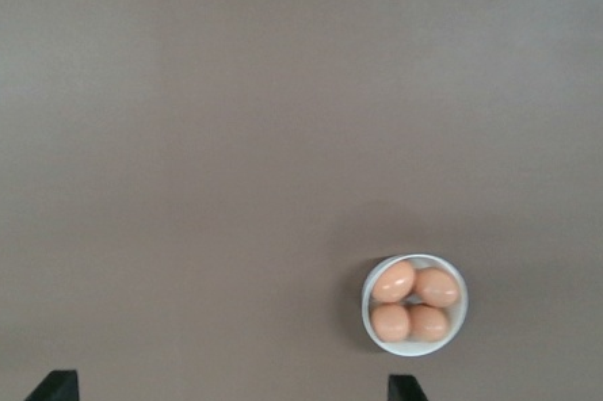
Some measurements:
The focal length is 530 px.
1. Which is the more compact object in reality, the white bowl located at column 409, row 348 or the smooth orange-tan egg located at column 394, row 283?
smooth orange-tan egg
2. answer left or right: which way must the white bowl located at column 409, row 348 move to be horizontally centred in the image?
left
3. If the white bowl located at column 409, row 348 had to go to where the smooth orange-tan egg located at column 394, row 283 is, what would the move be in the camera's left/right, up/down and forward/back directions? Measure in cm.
left 2.3, up 8.0, back 2.3
